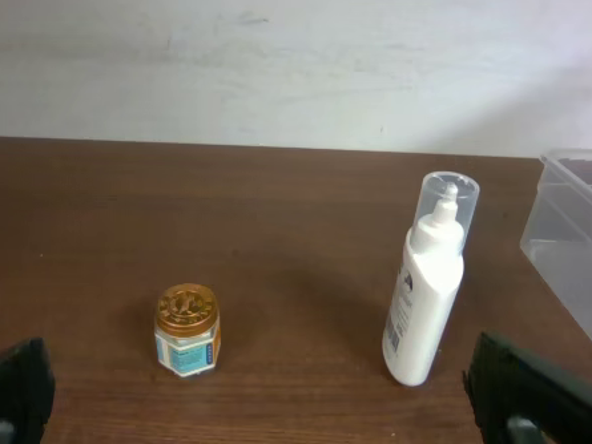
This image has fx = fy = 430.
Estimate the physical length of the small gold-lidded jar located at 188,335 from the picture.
Approximately 5.9 centimetres.
